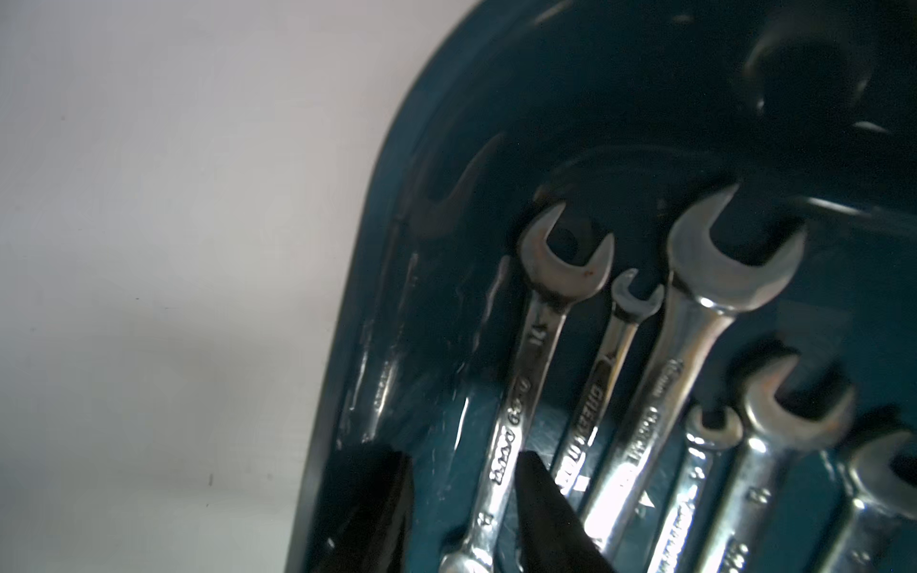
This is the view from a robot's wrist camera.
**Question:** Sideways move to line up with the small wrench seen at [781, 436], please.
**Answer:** About 9.6 centimeters to the right.

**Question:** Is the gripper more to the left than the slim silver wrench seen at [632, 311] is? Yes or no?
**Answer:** yes

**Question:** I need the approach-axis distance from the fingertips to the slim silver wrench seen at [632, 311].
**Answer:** Something like 2.6 centimeters.

